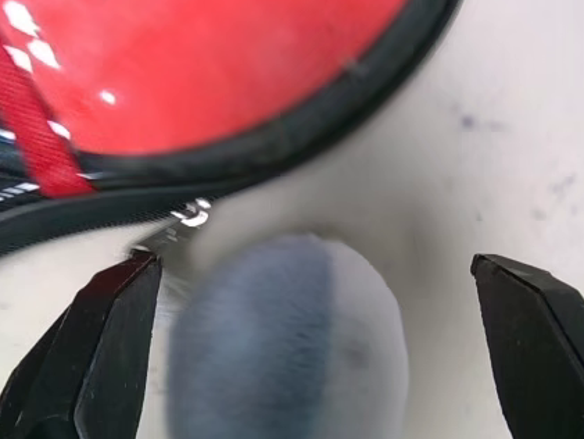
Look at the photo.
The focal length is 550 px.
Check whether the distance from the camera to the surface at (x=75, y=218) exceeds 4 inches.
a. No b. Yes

b.

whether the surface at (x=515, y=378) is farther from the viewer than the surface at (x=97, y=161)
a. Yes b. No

b.

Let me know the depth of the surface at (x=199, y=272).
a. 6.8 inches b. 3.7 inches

a.

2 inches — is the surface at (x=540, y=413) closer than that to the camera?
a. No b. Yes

a.

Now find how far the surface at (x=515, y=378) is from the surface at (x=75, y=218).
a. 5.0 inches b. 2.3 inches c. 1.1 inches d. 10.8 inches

a.

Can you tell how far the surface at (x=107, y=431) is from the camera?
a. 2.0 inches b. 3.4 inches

b.

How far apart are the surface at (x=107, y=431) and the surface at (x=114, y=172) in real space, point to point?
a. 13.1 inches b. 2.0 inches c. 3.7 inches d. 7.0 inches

c.

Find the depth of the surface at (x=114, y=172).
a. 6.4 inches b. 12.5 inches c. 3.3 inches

a.

